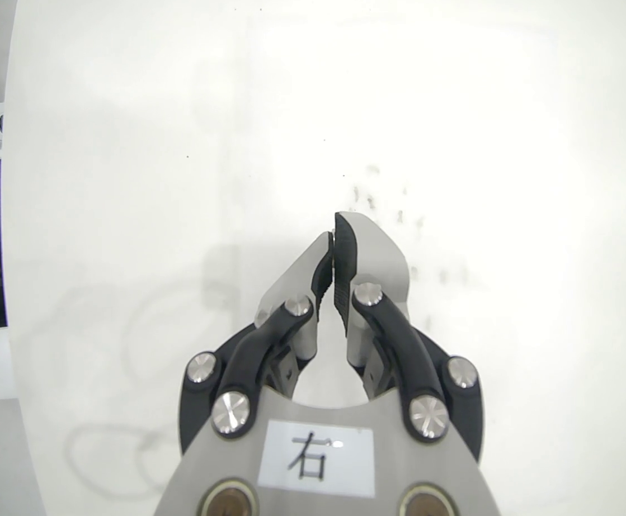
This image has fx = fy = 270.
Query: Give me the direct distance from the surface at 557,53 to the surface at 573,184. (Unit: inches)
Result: 3.4
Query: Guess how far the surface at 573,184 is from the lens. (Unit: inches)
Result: 5.7
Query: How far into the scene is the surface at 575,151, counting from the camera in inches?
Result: 5.7
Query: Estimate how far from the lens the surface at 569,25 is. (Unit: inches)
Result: 5.5
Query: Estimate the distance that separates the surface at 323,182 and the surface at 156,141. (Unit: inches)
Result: 4.0
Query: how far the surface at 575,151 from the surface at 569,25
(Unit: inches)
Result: 3.5
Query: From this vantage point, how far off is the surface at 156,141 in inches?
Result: 6.0
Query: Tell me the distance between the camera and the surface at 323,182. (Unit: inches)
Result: 5.8
